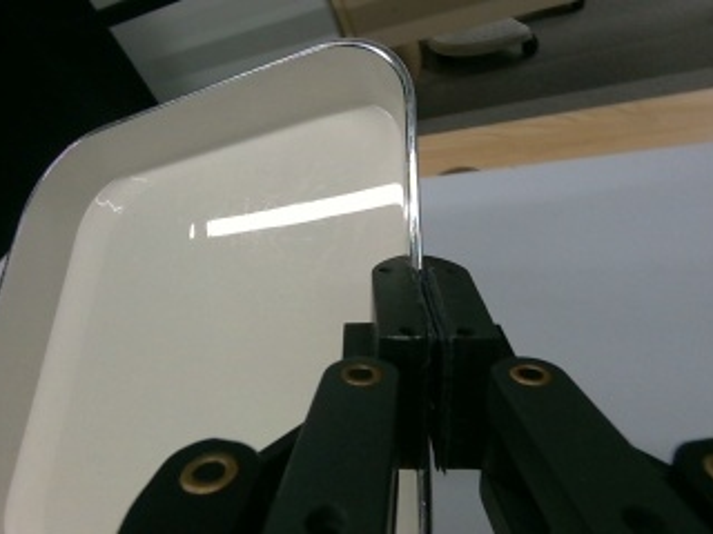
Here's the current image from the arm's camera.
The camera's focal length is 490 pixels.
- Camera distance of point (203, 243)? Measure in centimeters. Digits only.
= 16.3
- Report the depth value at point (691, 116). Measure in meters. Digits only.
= 0.358
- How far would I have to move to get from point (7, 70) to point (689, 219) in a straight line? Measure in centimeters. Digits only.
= 153.8
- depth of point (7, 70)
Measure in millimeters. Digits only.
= 1255
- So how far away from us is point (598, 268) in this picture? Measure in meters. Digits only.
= 0.275
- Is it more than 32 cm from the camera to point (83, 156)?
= nope
